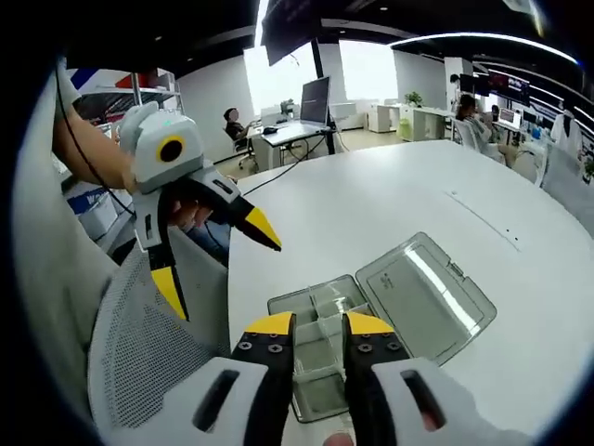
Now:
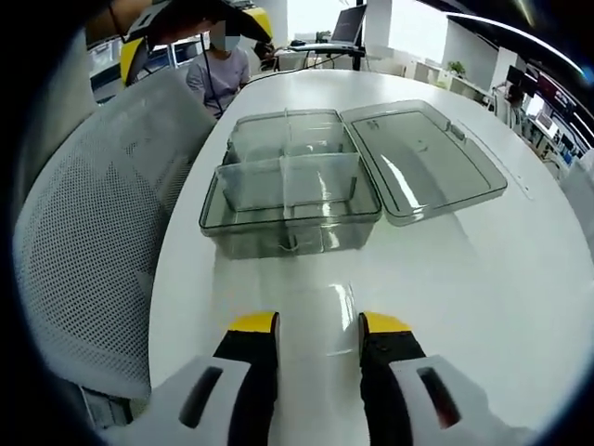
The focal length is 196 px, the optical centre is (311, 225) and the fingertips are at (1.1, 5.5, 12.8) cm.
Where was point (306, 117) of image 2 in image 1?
[327, 286]
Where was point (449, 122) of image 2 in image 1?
[450, 260]
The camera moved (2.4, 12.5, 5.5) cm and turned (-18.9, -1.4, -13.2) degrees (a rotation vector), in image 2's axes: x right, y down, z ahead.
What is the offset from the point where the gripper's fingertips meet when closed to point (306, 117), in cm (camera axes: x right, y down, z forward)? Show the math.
Same point in image 1: (327, 286)
Lens distortion: too large to triangulate
Estimated depth ≈ 20.5 cm
Right of the camera ≈ -0.6 cm
Down from the camera ≈ -12.6 cm
Offset = (right, down, depth) − fingertips = (-0.6, -12.6, 20.5) − (1.1, 5.5, 12.8) = (-1.7, -18.1, 7.7) cm
Would closing now pinch that exact spot? no
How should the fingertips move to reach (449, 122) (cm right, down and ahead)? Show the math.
Same point in image 1: (450, 260)
Lens distortion: too large to triangulate
Estimated depth ≈ 15.1 cm
Right of the camera ≈ 15.0 cm
Down from the camera ≈ -11.2 cm
Offset = (right, down, depth) − fingertips = (15.0, -11.2, 15.1) − (1.1, 5.5, 12.8) = (13.9, -16.7, 2.3) cm
Would closing now pinch that exact spot? no
